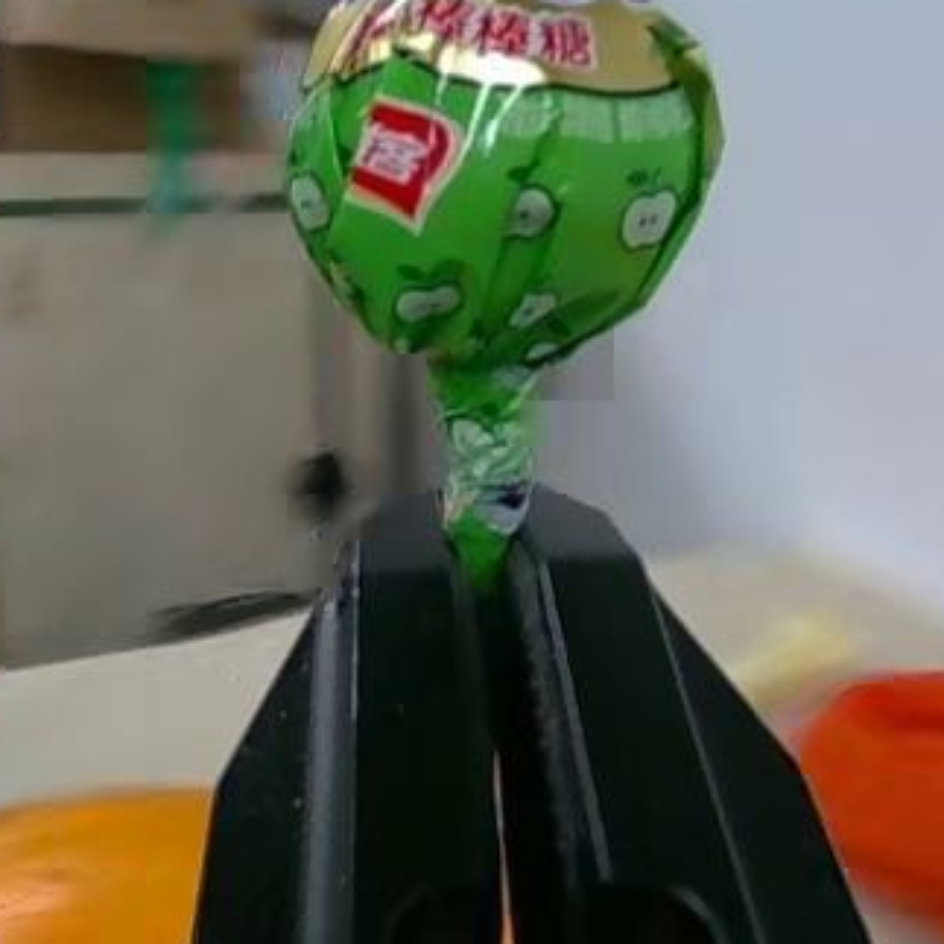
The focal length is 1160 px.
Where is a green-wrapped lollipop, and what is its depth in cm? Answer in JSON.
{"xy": [498, 185], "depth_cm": 8.2}
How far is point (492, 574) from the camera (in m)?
0.086
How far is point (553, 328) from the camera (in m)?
0.088
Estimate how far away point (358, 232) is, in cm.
8.6
